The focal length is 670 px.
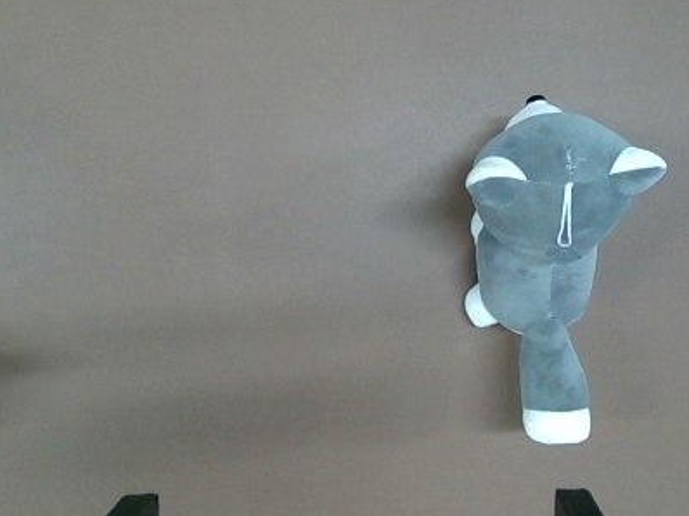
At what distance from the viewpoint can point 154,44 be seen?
615 mm

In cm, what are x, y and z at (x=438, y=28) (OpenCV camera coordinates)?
(8.6, -20.8, 60.2)

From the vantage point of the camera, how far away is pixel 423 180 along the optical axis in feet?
2.008

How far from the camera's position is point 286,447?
636 millimetres

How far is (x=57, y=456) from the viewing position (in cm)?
64.6

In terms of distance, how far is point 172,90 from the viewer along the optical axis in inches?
24.31

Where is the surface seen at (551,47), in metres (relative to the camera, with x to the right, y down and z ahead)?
(0.190, -0.193, 0.598)

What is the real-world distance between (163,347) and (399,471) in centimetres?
24.9

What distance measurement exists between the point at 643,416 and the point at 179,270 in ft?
1.501

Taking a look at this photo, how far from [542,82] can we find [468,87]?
69mm

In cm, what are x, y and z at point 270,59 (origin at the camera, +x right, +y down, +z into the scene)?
(-6.5, -17.9, 61.1)

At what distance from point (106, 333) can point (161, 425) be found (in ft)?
0.326

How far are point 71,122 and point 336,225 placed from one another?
0.256m

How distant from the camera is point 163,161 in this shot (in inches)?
24.50

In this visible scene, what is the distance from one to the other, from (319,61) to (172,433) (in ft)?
1.213

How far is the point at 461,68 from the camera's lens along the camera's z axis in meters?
0.603

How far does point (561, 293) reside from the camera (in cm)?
52.1

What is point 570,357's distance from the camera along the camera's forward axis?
20.38 inches
